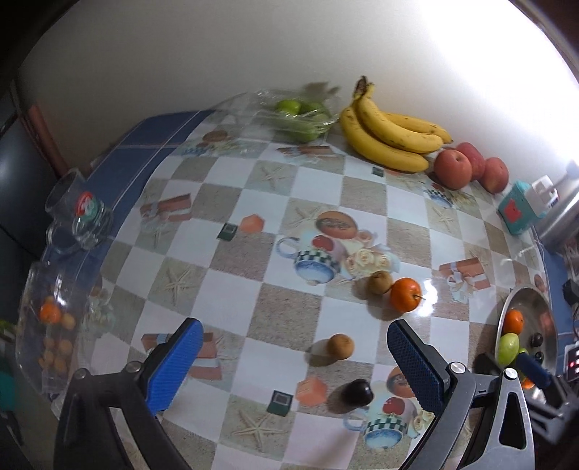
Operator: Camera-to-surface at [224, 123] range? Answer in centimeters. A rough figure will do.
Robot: 39 centimeters.
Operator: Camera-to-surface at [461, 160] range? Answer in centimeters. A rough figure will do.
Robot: 28 centimeters.
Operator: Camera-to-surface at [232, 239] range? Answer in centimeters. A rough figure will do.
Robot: 26 centimeters.
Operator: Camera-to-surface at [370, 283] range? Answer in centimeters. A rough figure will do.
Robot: 23 centimeters.
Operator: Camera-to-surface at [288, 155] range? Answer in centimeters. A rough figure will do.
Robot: 33 centimeters.
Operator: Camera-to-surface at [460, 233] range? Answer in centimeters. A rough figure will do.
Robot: 27 centimeters.
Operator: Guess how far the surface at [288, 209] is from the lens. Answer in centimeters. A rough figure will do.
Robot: 28 centimeters.
